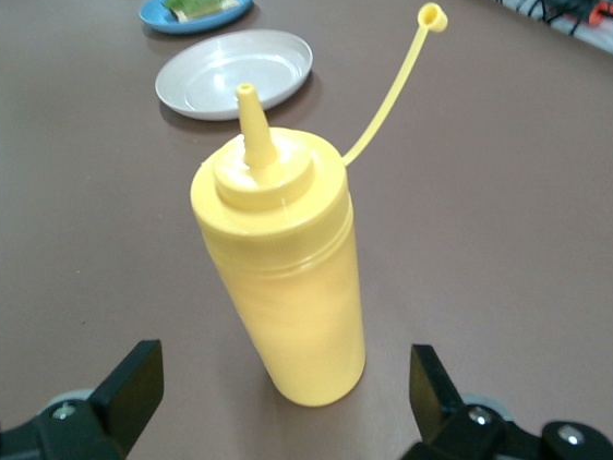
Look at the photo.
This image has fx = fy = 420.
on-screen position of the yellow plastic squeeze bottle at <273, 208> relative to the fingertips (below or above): above
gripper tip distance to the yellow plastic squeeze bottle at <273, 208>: 2.4 in
